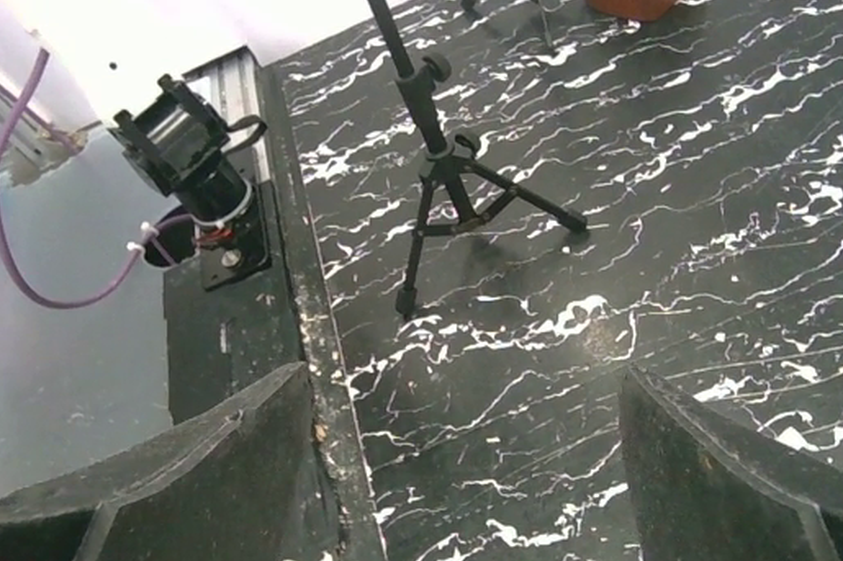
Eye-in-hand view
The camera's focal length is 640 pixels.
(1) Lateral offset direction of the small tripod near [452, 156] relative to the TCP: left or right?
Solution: Left!
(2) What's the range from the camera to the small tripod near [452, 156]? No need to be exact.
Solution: 48 centimetres from the camera.
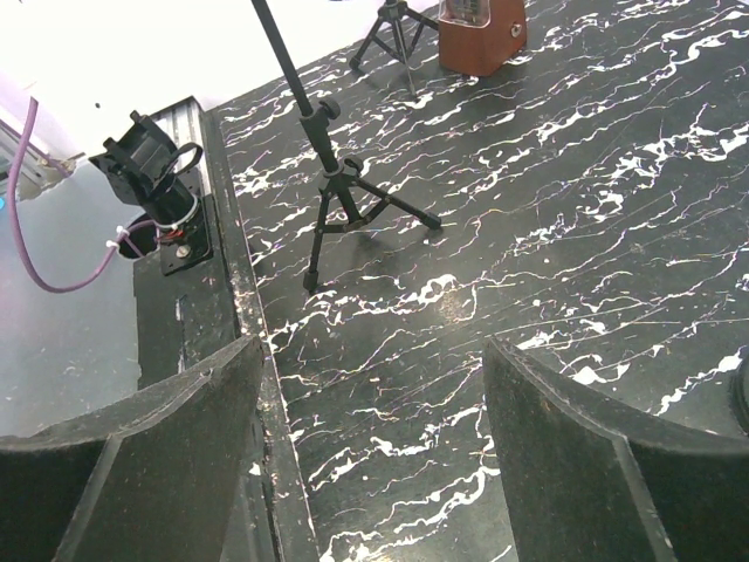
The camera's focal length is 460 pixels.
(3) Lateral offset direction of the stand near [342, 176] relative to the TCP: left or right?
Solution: Left!
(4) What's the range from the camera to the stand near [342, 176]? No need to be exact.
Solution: 48 centimetres from the camera.
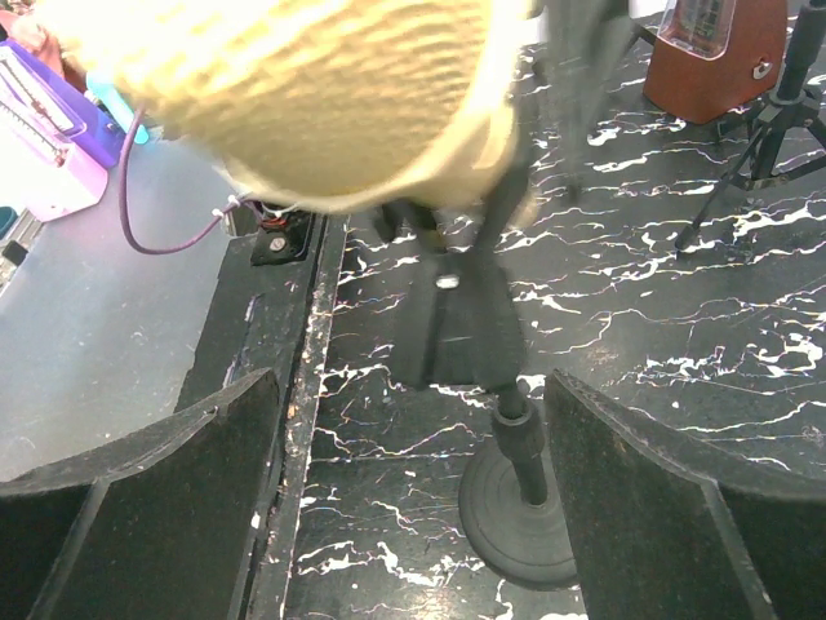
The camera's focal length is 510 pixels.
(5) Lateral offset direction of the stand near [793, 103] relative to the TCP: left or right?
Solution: Right!
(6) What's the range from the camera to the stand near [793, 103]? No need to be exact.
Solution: 37 centimetres from the camera.
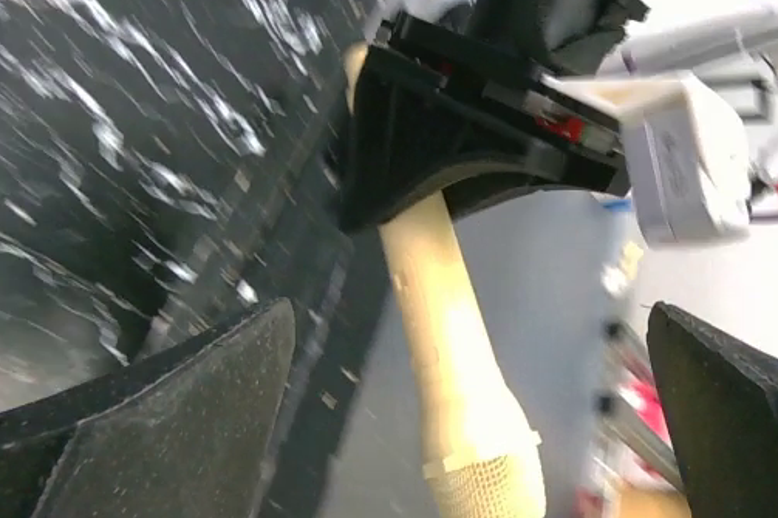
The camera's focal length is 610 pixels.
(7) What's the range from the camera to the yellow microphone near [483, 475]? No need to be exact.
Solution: 22 centimetres from the camera.
